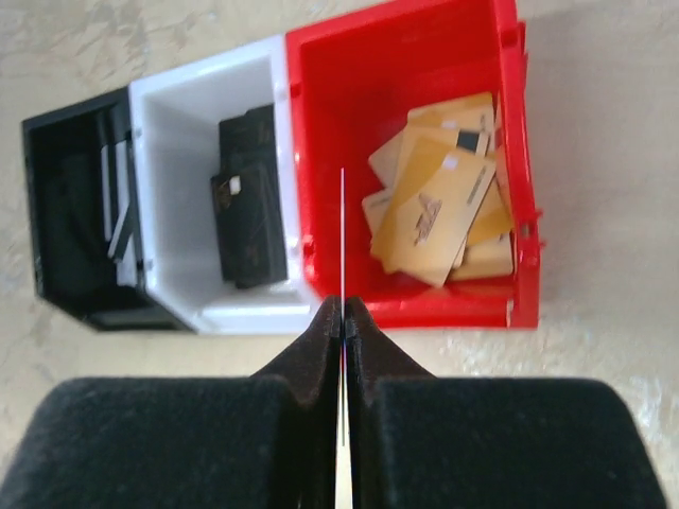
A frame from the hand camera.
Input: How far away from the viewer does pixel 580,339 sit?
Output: 25.1 centimetres or so.
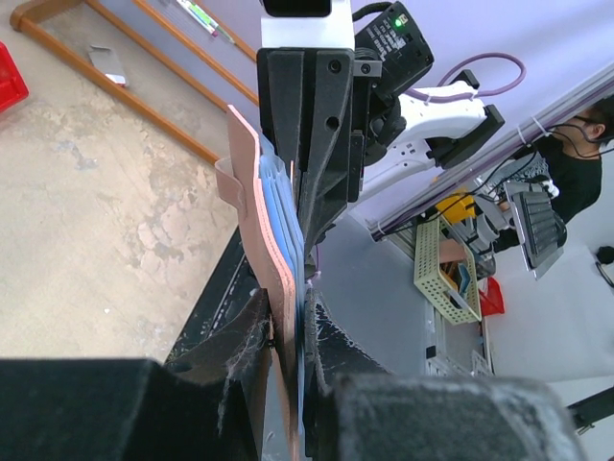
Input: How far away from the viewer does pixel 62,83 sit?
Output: 59.0 centimetres or so.
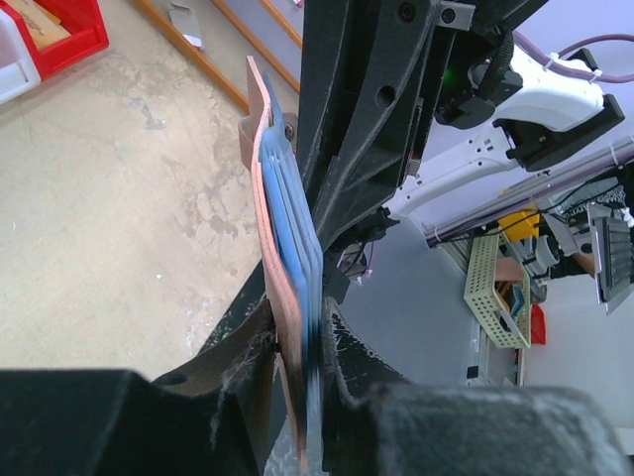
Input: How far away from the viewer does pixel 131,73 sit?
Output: 55.6 centimetres or so.
